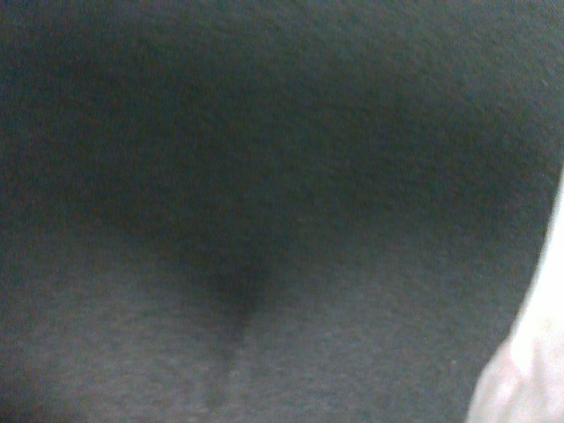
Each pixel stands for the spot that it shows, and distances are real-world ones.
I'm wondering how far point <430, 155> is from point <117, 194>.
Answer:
3.1 in.
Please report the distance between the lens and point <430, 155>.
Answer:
5.2 in.
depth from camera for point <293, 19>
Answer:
5.2 in.
